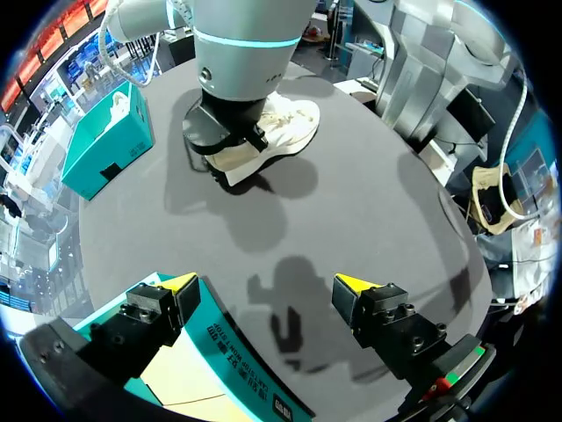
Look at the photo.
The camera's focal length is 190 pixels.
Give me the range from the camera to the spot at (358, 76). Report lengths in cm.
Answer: 96 centimeters
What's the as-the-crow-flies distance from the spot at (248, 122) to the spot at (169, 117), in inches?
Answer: 17 inches
